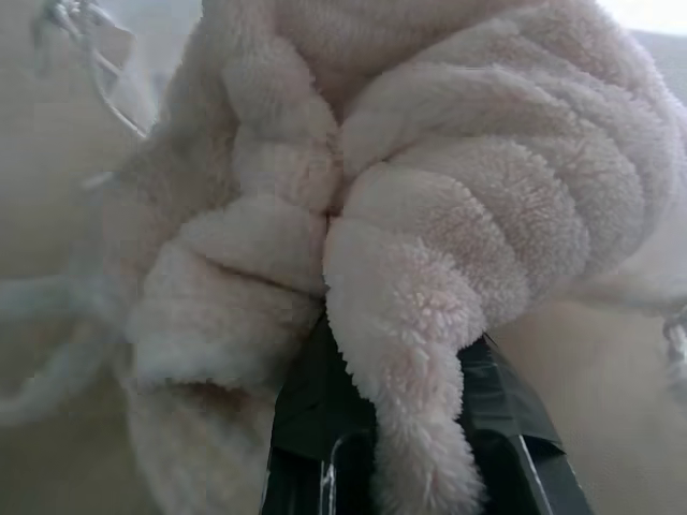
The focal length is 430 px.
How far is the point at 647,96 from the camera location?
0.068m

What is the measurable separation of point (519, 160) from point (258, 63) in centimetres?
5.2

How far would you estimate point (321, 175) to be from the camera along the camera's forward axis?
0.261ft

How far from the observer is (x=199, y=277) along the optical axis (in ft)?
0.250

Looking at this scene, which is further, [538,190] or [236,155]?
[236,155]

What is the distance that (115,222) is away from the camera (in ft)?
0.317

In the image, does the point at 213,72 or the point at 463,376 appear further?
the point at 213,72

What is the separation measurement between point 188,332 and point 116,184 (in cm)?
5.1

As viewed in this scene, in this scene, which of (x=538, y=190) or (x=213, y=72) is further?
(x=213, y=72)

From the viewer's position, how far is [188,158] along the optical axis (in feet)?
0.320

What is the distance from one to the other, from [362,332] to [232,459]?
1.51 inches

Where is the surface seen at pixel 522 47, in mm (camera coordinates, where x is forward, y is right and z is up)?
(69, 30, 35)

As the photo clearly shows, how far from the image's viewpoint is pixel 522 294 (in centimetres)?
6.4

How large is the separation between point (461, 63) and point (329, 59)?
1.06 inches

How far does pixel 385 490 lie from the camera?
54 mm

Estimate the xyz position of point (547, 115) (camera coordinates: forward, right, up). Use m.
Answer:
(0.066, 0.033, 0.022)

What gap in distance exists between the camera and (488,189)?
6.3 centimetres

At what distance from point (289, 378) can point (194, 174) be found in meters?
0.055

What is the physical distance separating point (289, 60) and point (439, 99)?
0.107 feet

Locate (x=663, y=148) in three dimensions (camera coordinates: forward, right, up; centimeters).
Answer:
(6.5, 5.1, 1.7)

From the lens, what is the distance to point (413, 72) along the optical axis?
7.4 cm
